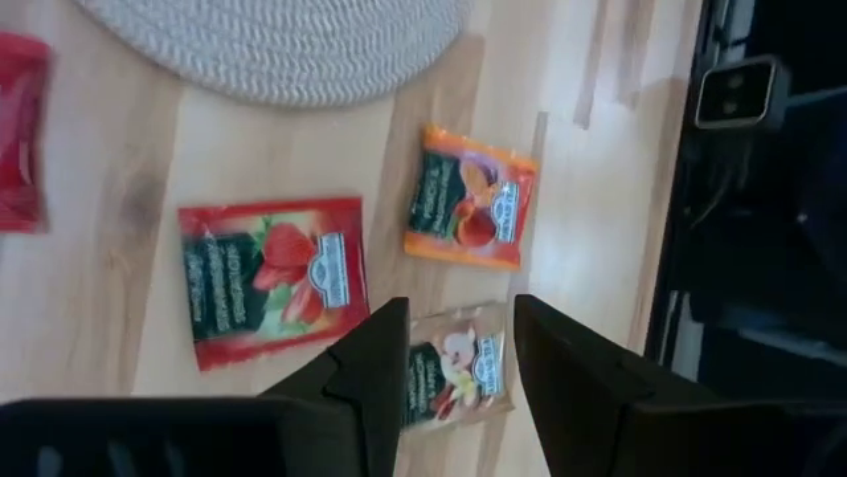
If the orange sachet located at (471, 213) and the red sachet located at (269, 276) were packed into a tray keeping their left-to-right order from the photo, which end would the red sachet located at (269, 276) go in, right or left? left
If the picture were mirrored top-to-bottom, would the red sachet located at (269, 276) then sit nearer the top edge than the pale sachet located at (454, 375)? no
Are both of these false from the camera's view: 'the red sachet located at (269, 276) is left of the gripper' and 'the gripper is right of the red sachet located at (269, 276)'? no
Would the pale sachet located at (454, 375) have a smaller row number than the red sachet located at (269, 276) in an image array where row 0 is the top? no
